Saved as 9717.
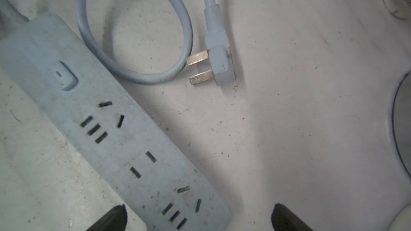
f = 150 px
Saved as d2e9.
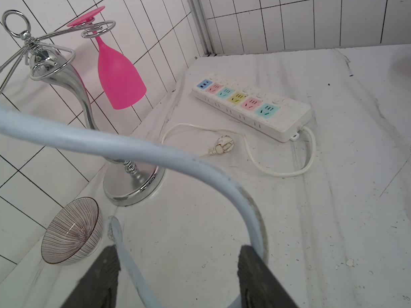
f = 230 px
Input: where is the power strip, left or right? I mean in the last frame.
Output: Right
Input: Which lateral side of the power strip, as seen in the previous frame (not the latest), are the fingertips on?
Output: Right
